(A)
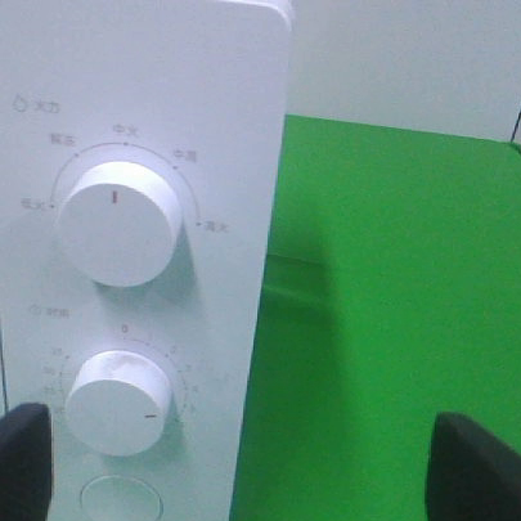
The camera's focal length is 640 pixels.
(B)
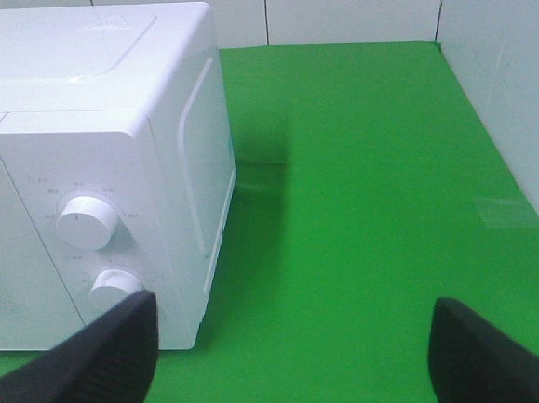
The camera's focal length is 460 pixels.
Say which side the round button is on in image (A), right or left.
Left
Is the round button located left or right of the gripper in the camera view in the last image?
Left
